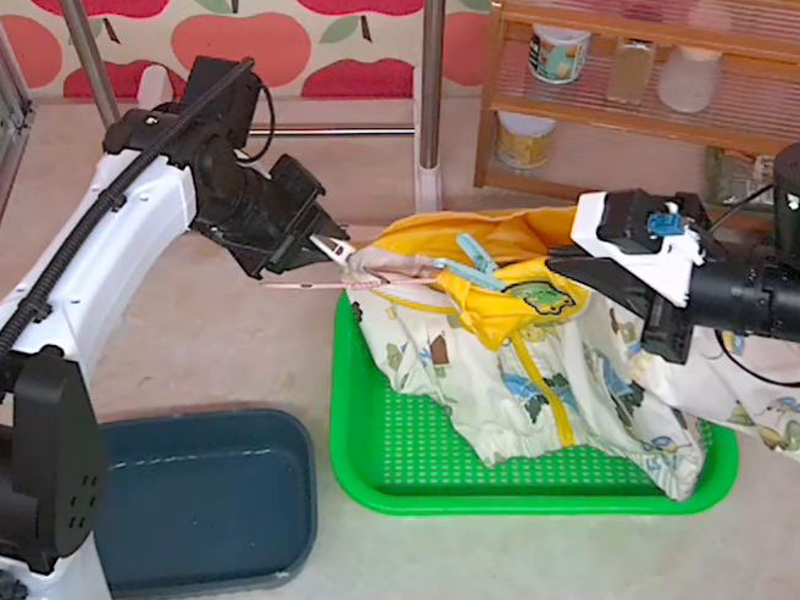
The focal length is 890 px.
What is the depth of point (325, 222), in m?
0.788
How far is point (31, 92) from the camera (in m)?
1.267
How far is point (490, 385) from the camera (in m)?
0.885
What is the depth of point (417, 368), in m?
0.899
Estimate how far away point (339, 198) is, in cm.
113.9
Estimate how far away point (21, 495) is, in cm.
48.1
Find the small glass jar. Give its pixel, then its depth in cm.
(632, 55), 97.0 cm
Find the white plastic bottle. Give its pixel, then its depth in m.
(687, 75), 1.004 m
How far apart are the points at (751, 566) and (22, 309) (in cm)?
70.6
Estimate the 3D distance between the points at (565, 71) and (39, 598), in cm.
73.9
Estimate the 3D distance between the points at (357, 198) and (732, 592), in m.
0.596
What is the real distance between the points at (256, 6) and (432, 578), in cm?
71.2
